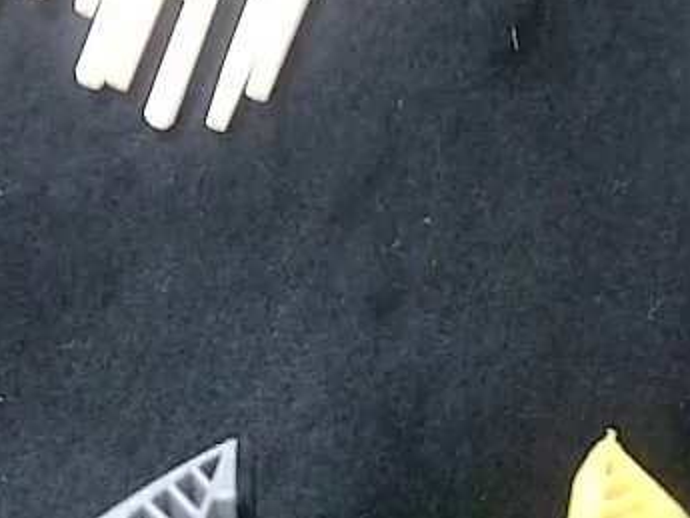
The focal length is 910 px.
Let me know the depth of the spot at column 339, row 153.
0.168 meters

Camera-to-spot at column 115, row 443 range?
0.158 meters

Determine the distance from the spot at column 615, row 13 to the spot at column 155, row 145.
0.087 meters

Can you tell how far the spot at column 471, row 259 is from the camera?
0.163 meters

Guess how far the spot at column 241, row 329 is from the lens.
0.162 meters

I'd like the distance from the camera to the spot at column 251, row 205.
0.166 meters

